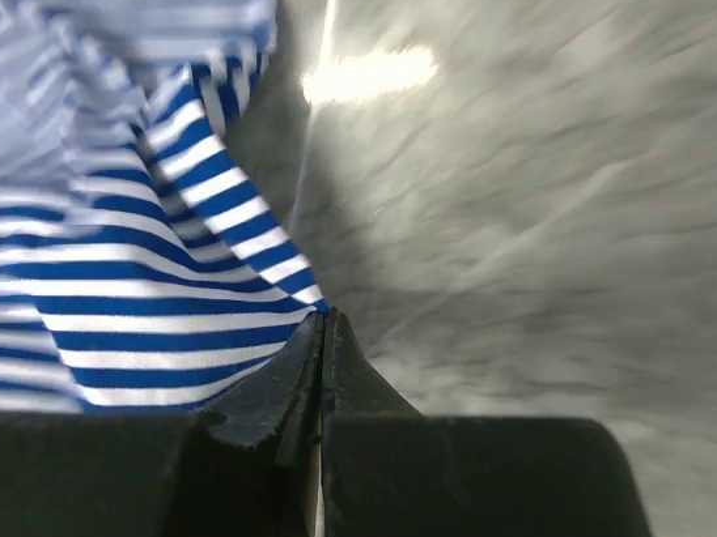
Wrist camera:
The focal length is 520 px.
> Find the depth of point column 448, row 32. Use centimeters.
13.2
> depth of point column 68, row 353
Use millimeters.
148
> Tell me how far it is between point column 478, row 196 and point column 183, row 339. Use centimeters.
9.0
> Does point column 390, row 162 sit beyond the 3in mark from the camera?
Yes.
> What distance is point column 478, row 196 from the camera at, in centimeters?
14.2
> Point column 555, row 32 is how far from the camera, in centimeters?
12.4
